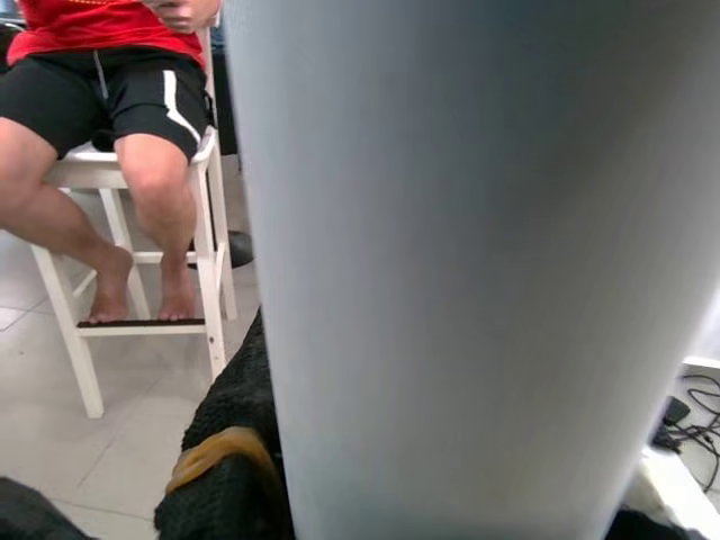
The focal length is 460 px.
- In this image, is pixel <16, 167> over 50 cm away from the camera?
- yes
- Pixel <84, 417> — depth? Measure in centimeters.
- Somewhere near 109.1 cm.
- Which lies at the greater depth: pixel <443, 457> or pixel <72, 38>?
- It would be pixel <72, 38>.
